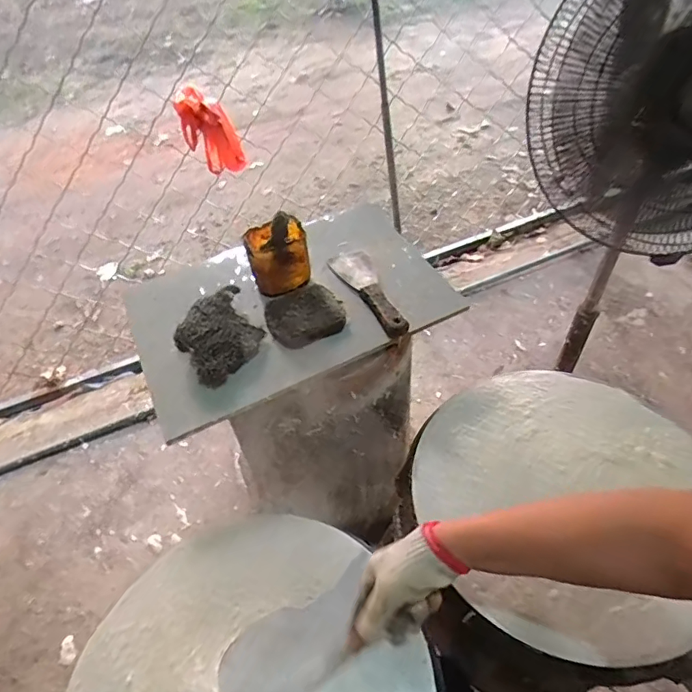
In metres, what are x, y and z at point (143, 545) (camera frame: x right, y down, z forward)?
(-0.599, 0.591, 1.485)

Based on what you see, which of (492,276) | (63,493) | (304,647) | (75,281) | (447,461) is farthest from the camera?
(75,281)

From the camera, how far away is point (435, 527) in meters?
0.511

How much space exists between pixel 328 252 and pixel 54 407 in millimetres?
1523

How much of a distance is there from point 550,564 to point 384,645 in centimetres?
21.8

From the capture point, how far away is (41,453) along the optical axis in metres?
1.720

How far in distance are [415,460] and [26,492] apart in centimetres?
150.5

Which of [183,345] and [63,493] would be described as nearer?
[183,345]

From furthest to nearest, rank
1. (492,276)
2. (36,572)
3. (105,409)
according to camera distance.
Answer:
1. (492,276)
2. (105,409)
3. (36,572)

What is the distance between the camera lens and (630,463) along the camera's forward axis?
67.3 centimetres

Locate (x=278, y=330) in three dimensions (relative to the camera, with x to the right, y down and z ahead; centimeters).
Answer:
(-10.2, -2.3, 75.9)

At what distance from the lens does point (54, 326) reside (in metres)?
2.248

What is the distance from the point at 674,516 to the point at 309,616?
15.29 inches

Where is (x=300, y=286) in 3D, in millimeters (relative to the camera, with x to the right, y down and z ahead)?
(-73, -96, 813)

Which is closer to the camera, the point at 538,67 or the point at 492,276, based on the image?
the point at 538,67

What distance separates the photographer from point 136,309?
0.783 metres

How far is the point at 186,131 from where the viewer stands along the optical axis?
1648 mm

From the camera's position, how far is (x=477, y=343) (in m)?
1.953

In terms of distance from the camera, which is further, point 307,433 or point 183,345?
point 307,433

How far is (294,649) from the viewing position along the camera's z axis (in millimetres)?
545

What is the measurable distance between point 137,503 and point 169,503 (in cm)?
10.5

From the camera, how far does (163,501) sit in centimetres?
157.0

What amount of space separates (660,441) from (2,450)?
1.943 m
